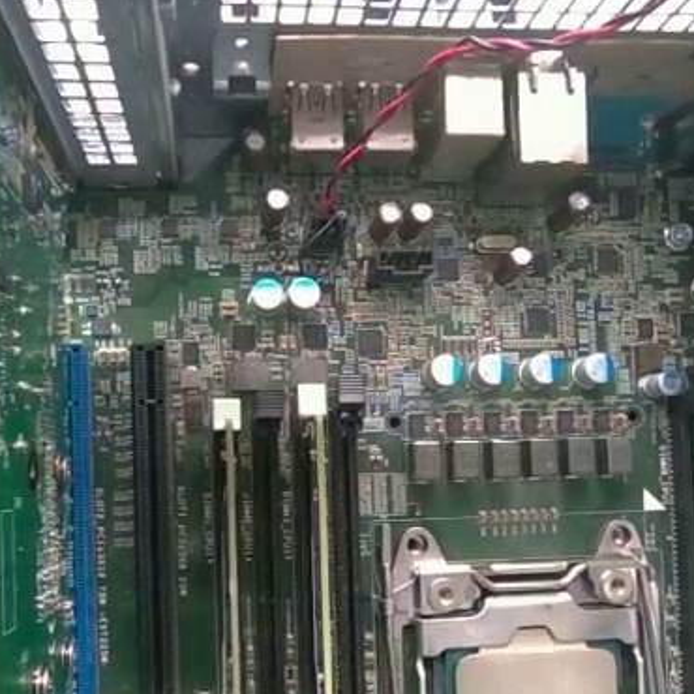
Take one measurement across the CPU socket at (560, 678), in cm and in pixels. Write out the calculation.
Physical size ~ 7.5 cm
Edge pixels: (385, 685), (664, 675)
Apparent size = sqrt((664 - 385)**2 + (685 - 675)**2) = 279 px
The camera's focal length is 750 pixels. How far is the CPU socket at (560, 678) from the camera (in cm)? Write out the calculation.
Depth = focal length * physical size / apparent size = 750 * 7.5 / 279 = 20.2 cm
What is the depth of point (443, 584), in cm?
19.0
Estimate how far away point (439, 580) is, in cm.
19.0
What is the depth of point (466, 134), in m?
0.17
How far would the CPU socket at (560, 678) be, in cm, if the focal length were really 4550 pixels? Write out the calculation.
Depth = focal length * physical size / apparent size = 4550 * 7.5 / 279 = 122.3 cm
